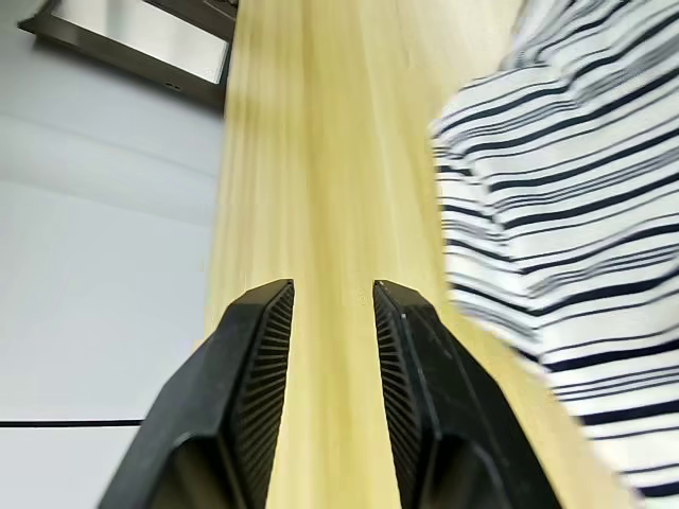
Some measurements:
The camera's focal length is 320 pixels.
### What is the direct line distance between pixel [475, 105] and pixel [151, 469]?
(a) 104 mm (b) 47 mm (c) 229 mm (d) 22 mm
c

### Now find how far pixel [249, 293] is from pixel [399, 340].
(a) 40 mm (b) 83 mm
a

### Determine whether pixel [526, 17] is positioned farther from the camera than pixel [399, 340].
(a) Yes (b) No
a

